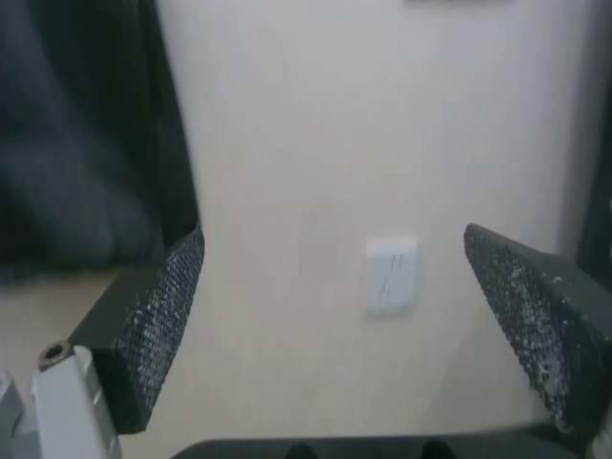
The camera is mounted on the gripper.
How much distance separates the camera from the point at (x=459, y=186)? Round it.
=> about 0.48 m
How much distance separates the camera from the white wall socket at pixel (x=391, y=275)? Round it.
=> about 0.51 m
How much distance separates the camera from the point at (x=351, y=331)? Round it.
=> about 0.53 m
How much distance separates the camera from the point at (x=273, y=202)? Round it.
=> about 0.45 m
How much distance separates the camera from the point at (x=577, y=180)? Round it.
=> about 0.52 m
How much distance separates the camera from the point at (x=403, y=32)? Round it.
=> about 0.41 m
